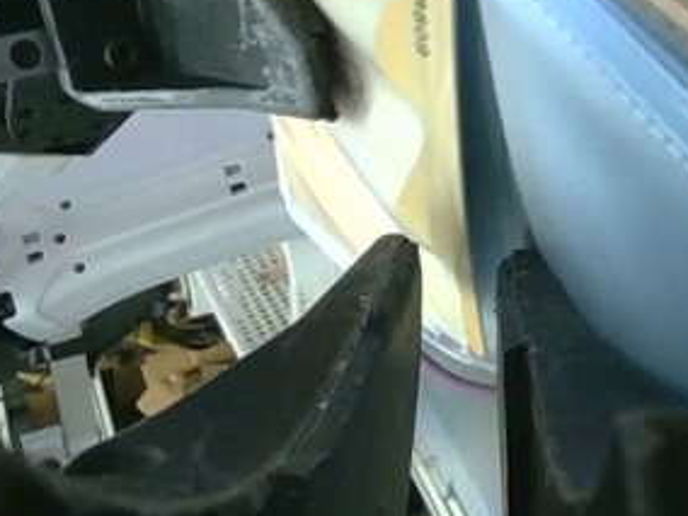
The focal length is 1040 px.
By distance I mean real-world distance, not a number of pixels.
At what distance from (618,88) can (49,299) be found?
0.465 meters

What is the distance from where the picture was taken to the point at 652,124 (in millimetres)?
97

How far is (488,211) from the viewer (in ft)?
0.434

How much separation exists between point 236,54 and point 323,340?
7.5 cm

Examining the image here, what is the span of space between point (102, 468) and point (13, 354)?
1.591 feet

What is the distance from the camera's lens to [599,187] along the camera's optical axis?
10.7 cm

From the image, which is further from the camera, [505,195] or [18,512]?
[505,195]

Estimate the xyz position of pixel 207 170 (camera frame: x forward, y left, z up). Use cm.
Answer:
(54.8, 6.8, 4.6)

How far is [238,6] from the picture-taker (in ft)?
0.524

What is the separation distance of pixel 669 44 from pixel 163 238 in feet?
1.516

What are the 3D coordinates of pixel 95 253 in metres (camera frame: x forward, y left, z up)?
(0.536, 0.119, 0.004)

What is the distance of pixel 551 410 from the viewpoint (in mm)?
85

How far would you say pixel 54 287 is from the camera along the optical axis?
532 millimetres

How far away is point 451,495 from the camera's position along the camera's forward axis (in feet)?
3.204

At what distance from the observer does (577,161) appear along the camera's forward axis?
0.358 ft

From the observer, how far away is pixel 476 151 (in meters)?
0.129

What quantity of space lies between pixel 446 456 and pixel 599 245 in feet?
2.869

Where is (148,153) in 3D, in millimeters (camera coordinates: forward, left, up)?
(554, 98, 55)
